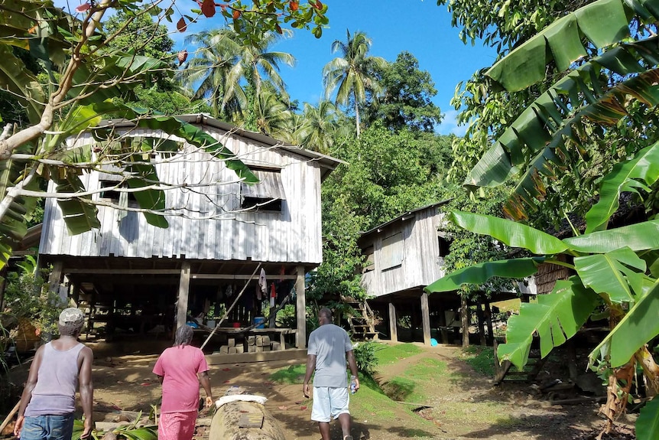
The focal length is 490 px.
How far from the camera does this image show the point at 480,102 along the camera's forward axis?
8344 millimetres

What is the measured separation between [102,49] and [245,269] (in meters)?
9.71

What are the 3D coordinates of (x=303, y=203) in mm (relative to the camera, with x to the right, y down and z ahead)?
(-788, -518, 14938)

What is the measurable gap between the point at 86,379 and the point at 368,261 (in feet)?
65.0

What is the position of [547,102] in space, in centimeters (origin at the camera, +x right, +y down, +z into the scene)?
(242, -130, 539)

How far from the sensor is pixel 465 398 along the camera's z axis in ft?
40.5

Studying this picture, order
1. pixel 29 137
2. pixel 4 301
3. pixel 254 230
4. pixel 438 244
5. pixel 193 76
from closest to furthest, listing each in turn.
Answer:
pixel 29 137 < pixel 4 301 < pixel 254 230 < pixel 438 244 < pixel 193 76

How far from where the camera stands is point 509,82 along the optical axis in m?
5.19

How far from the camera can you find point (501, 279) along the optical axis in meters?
17.0

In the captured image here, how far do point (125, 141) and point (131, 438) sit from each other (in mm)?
4227

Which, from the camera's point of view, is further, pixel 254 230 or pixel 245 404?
pixel 254 230

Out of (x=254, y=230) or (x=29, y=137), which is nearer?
(x=29, y=137)

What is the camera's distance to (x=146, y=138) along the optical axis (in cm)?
725

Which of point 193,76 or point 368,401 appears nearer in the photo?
point 368,401

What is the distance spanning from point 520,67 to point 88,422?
5.49 metres

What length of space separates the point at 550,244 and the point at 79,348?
4.46 m

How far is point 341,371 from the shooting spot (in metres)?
6.16

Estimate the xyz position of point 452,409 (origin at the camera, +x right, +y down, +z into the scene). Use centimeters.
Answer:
(276, 426, 1091)

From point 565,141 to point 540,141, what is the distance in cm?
86

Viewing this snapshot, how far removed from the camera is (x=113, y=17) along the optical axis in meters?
24.2

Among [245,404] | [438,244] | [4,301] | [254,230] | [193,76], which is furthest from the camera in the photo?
[193,76]

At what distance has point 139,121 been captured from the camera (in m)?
5.52

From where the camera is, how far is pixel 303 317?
14.7 metres
